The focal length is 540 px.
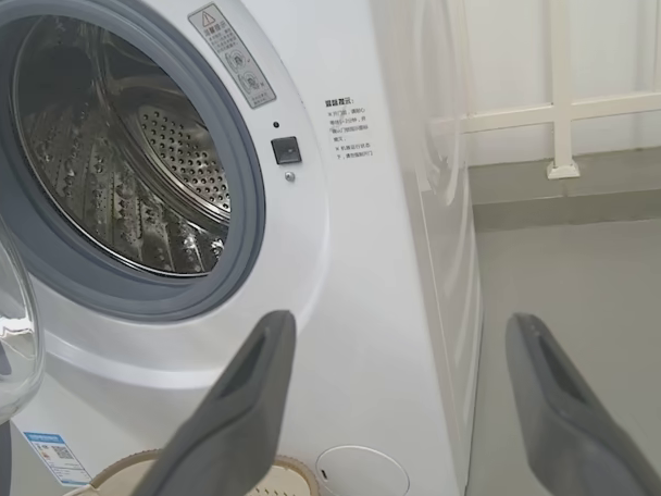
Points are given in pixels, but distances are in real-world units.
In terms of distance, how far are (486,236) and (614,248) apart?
292mm

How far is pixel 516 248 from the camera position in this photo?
117.0 centimetres

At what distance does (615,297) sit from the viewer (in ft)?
3.04

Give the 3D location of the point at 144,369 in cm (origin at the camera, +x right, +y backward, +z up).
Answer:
(-21.7, -64.2, -14.2)

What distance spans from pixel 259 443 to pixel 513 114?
129.4cm

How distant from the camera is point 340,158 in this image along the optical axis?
0.43m

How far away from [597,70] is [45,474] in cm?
134.8

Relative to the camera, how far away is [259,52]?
0.43 metres

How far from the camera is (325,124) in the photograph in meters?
0.42

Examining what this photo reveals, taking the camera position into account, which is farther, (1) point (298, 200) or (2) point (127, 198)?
(2) point (127, 198)

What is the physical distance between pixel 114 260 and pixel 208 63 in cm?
32.4

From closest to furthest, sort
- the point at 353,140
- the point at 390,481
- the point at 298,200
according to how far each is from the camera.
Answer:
1. the point at 353,140
2. the point at 298,200
3. the point at 390,481

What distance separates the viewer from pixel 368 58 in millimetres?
389

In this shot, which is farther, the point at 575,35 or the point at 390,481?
the point at 575,35

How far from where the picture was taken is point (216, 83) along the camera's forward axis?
45.6cm

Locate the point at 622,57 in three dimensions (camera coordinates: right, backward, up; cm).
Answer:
(64.7, -116.4, 42.7)

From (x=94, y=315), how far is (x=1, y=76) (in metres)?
0.26

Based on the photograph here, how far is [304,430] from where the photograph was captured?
23.39 inches

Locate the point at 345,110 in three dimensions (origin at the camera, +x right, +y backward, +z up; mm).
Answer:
(11, -411, 103)

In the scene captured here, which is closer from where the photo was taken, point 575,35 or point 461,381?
point 461,381

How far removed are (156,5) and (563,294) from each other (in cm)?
82.7

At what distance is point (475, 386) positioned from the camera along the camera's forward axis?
76.7cm

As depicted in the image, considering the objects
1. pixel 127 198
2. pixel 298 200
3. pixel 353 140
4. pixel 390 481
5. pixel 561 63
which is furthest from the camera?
pixel 561 63
